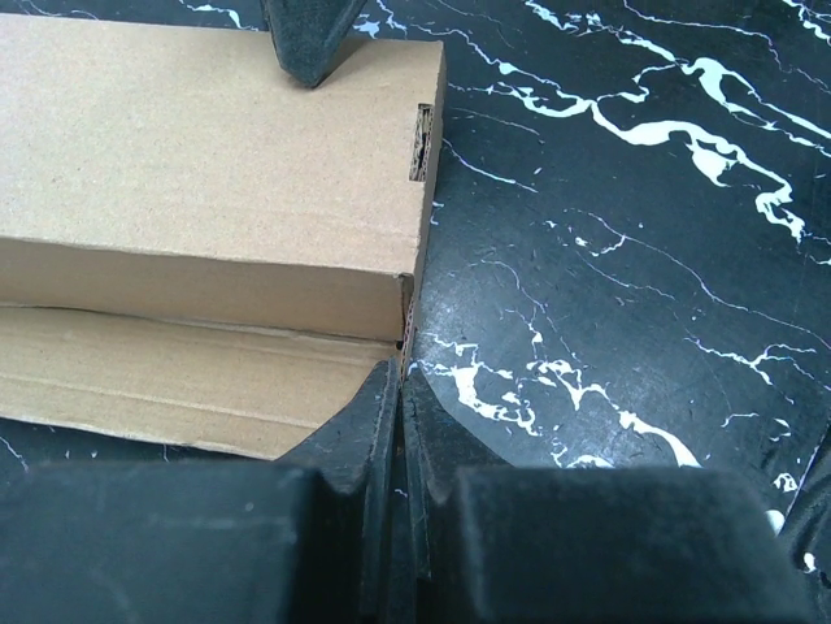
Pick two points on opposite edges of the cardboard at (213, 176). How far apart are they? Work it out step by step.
Real size ≈ 13.9 cm
Endpoints: (195, 445), (223, 29)
Apparent size = √((223 - 195)² + (445 - 29)²) = 417 px
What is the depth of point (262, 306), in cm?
15.9
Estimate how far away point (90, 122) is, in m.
0.157
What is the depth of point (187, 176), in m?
0.148
